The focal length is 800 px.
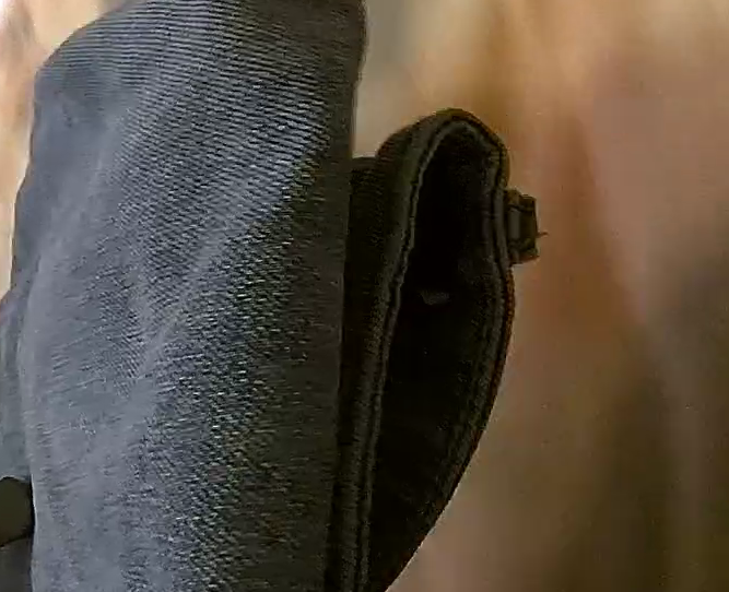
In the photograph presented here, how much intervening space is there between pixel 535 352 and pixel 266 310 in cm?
12.1

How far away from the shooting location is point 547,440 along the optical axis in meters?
0.20

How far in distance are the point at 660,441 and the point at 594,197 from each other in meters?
0.06

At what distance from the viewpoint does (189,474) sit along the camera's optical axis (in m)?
0.10

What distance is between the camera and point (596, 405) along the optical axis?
0.19 metres

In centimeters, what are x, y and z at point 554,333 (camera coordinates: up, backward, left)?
(-0.8, -20.1, -4.7)

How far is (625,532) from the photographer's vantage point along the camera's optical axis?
172mm

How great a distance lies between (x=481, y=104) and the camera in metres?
0.25

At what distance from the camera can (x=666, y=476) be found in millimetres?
166

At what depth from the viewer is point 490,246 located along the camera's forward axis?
125 millimetres

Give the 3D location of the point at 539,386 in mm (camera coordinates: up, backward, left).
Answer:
(-21, -203, -44)

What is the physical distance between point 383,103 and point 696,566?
19.3 centimetres

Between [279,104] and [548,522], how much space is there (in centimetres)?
13.0

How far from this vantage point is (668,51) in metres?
0.17

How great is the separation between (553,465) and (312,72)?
0.407ft

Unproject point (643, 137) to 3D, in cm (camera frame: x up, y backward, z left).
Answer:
(3.8, -17.9, -6.4)

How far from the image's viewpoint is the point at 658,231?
17.5 centimetres
